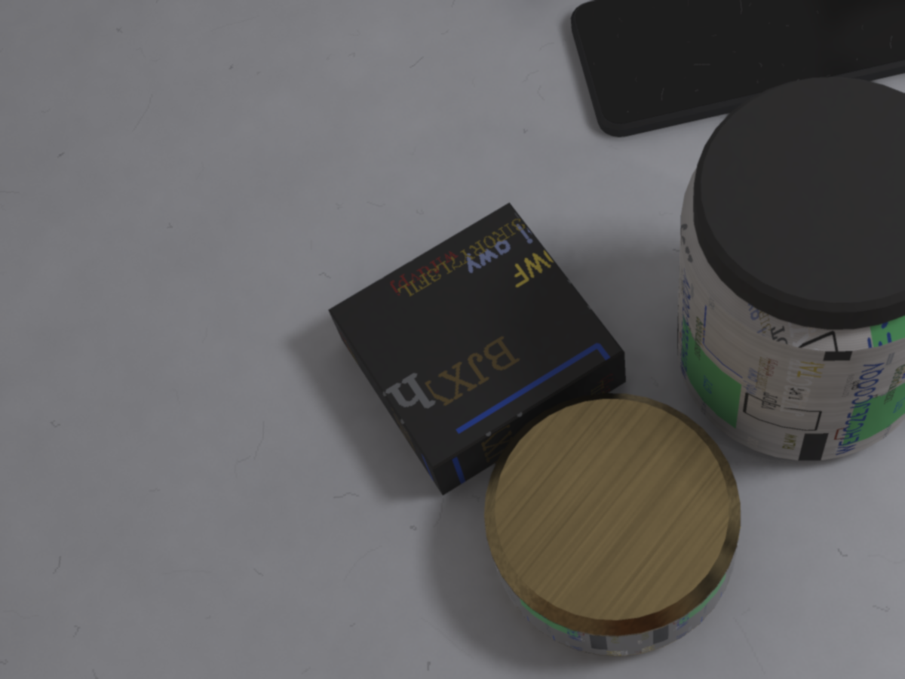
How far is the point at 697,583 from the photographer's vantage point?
0.436 m

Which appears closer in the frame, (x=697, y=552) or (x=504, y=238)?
(x=697, y=552)

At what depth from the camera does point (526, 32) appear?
58.8 cm

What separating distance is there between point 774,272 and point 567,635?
0.460 feet

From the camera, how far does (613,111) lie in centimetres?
55.4

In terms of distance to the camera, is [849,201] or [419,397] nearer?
[849,201]

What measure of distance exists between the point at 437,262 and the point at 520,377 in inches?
2.28

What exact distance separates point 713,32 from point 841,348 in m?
0.209

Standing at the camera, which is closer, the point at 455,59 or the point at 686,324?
the point at 686,324

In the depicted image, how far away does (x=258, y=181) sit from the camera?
22.51 inches

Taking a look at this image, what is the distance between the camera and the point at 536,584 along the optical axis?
44.3cm

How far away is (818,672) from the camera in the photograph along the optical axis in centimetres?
45.3

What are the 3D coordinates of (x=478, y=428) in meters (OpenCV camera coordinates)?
(0.009, 0.031, 0.479)

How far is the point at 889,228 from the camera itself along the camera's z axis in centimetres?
39.5

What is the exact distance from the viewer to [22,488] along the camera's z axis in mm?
522

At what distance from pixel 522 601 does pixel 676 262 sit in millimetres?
155

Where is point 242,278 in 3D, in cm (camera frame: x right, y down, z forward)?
(-8.5, -2.4, 55.1)
